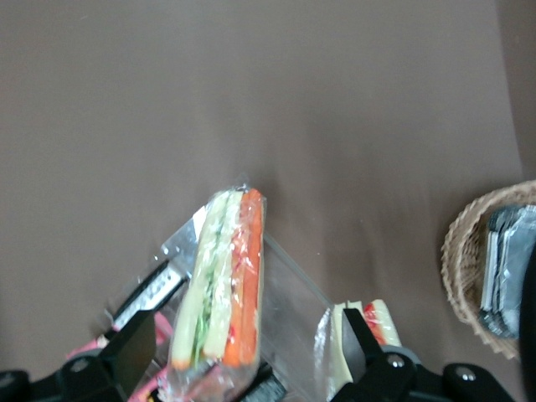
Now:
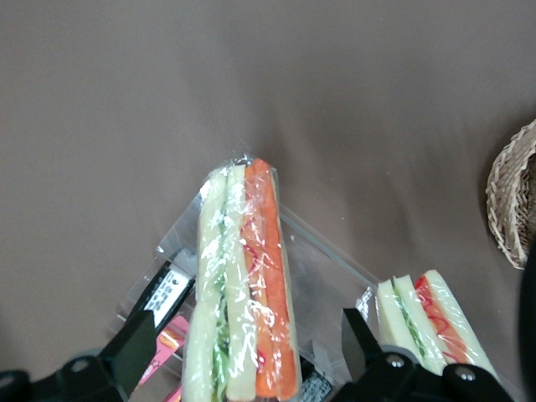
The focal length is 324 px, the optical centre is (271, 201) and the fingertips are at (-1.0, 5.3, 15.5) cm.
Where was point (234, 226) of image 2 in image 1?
[228, 234]
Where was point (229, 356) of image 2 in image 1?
[209, 324]
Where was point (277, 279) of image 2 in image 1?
[253, 277]
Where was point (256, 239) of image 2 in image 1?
[242, 246]
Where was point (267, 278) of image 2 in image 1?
[246, 275]
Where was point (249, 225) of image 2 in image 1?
[239, 235]
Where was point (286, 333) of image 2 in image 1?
[253, 317]
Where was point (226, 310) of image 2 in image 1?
[212, 292]
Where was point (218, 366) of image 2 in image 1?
[199, 329]
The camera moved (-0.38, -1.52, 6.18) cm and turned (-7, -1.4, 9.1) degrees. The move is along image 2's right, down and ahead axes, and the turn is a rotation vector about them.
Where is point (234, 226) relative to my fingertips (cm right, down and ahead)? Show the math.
In image 1: (228, 234)
Lens distortion: small
With the camera's turn undone = (228, 234) rotated by (7, 1.4, -9.1) degrees = (239, 200)
Parallax in y = 200 - 226 = -26 px
Pixels from centre = 200 - 201 = -1 px
Depth = (focal length · move down - pixels from centre · move ahead) / parallax = (324 · (-1.52) - (-1) · 6.18) / (-26) = (-492.48 - (-6.18)) / (-26) = -486.3 / (-26) = 18.7 cm
Right of the camera = (x - centre x) · depth / focal length = (234 - 271) · 18.7 / 324 = -2.1 cm
Down from the camera = (y - centre y) · depth / focal length = (226 - 201) · 18.7 / 324 = 1.4 cm
From the fingertips = (right, down, depth) - fingertips = (-2.1, 1.4, 18.7) - (-1.0, 5.3, 15.5) = (-1.1, -3.9, 3.2) cm
Between the fingers? no
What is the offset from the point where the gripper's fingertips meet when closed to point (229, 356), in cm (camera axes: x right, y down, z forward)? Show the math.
In image 1: (209, 324)
Lens distortion: small
With the camera's turn undone = (209, 324) rotated by (7, 1.4, -9.1) degrees = (236, 287)
Parallax in y = 287 - 356 = -69 px
Pixels from centre = 287 - 201 = 86 px
Depth = (focal length · move down - pixels from centre · move ahead) / parallax = (324 · (-1.52) - 86 · 6.18) / (-69) = (-492.48 - 531.48) / (-69) = -1023.96 / (-69) = 14.8 cm
Right of the camera = (x - centre x) · depth / focal length = (229 - 271) · 14.8 / 324 = -1.9 cm
Down from the camera = (y - centre y) · depth / focal length = (356 - 201) · 14.8 / 324 = 7.1 cm
From the fingertips = (right, down, depth) - fingertips = (-1.9, 7.1, 14.8) - (-1.0, 5.3, 15.5) = (-0.9, 1.8, -0.7) cm
Between the fingers? maybe
